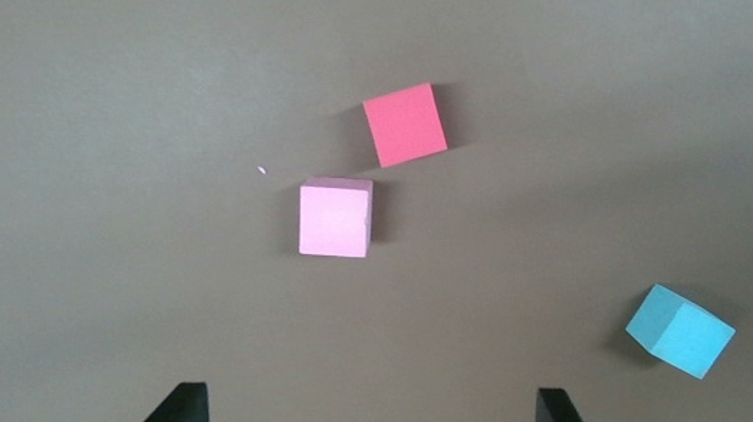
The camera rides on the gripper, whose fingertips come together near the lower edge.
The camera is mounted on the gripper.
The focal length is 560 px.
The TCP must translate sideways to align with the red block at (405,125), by 8 mm to the right.
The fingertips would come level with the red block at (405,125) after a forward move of 331 mm.
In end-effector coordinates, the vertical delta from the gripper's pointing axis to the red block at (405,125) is 103 mm up.
